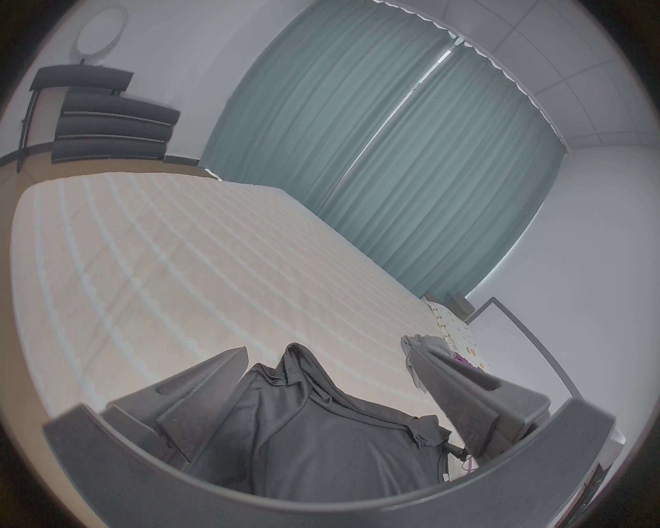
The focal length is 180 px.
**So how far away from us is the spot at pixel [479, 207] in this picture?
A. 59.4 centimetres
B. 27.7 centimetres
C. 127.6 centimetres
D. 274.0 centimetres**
C

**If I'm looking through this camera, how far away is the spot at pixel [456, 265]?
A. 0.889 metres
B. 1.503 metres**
B

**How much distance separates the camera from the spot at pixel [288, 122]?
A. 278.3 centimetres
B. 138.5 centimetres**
B

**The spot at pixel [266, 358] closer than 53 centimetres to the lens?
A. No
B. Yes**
B

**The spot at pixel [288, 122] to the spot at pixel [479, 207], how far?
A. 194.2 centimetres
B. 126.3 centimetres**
A

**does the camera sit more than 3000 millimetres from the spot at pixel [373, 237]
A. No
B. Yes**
A

